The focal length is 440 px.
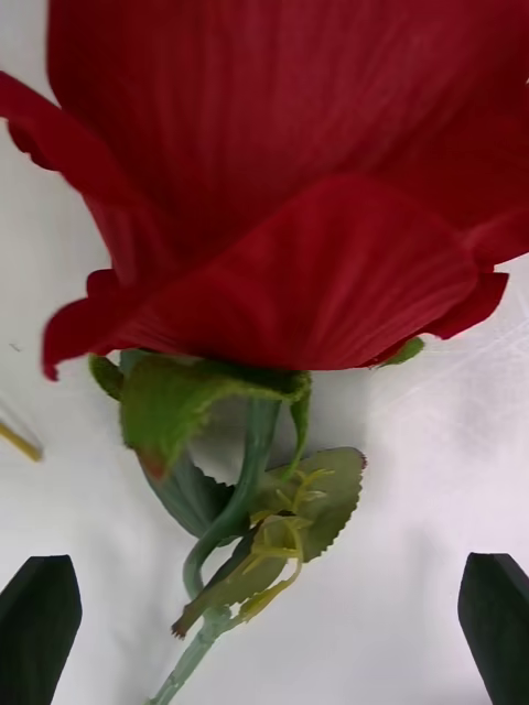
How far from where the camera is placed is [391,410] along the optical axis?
0.364 feet

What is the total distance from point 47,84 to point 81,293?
44 millimetres

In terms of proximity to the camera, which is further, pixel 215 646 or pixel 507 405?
pixel 215 646

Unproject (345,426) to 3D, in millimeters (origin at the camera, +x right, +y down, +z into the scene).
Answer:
(23, 19, 113)

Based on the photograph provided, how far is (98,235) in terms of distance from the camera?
0.326 ft

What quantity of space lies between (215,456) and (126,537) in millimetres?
40

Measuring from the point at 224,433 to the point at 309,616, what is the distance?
0.07 meters

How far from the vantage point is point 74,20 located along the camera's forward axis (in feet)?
0.28

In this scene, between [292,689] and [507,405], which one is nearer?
[507,405]

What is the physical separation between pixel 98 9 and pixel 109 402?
0.284 ft

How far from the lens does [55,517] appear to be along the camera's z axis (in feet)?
0.42

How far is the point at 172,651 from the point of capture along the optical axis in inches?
5.72

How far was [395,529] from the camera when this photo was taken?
0.12 meters

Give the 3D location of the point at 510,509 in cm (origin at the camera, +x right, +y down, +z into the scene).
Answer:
(7.0, 4.4, 12.0)

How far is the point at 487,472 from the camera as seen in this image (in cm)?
11.6

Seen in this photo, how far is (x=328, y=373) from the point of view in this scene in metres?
0.11

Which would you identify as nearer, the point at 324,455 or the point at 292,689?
the point at 324,455

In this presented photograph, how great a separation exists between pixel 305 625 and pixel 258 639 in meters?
0.02

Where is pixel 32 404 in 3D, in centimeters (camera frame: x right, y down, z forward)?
(-6.1, 1.4, 11.5)

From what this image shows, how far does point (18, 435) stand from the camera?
0.389 feet

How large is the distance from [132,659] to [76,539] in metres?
0.05
